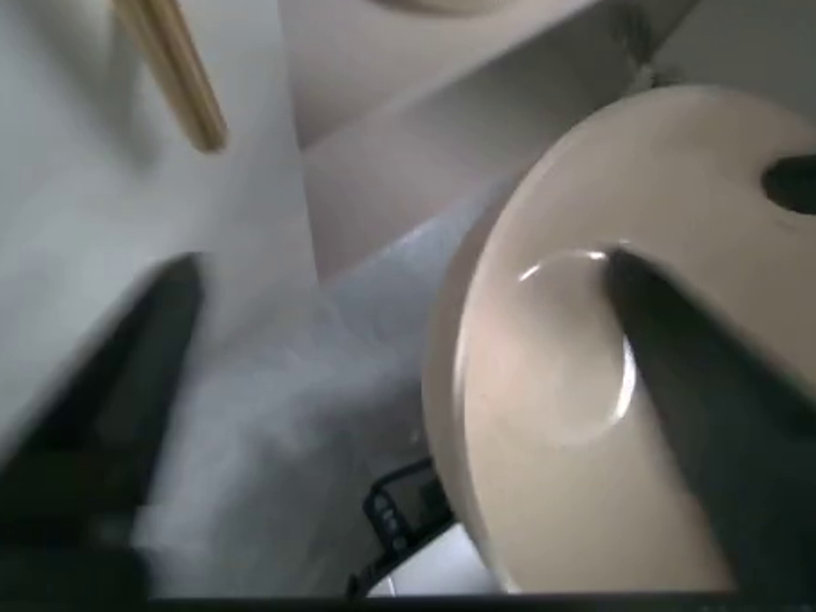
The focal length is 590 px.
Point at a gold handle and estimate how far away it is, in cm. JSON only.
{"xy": [190, 96], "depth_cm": 14.6}
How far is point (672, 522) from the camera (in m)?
0.167
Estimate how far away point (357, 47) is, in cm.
37.4
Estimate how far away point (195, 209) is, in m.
0.265
